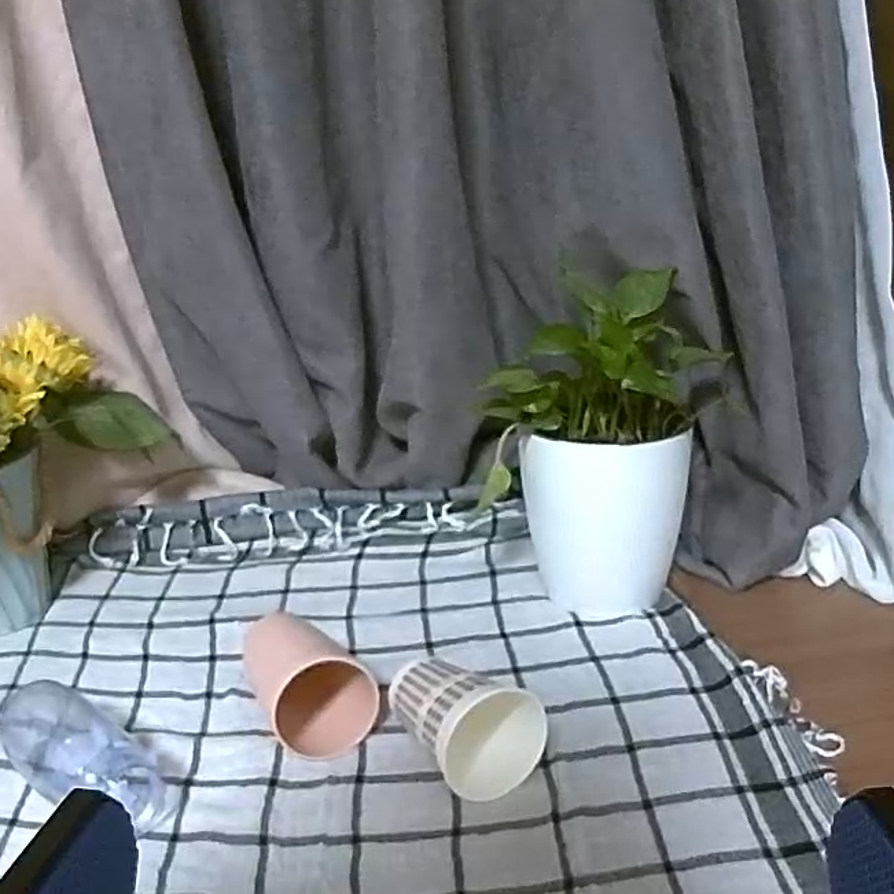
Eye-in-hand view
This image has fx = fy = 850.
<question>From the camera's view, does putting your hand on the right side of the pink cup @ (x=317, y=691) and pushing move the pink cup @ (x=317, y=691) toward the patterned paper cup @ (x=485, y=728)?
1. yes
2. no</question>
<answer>2</answer>
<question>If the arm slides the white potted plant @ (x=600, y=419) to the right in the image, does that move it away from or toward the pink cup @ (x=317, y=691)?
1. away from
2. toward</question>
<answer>1</answer>
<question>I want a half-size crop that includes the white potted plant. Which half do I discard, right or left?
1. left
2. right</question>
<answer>1</answer>
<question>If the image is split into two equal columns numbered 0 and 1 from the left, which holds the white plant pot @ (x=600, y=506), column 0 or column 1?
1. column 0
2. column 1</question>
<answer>2</answer>
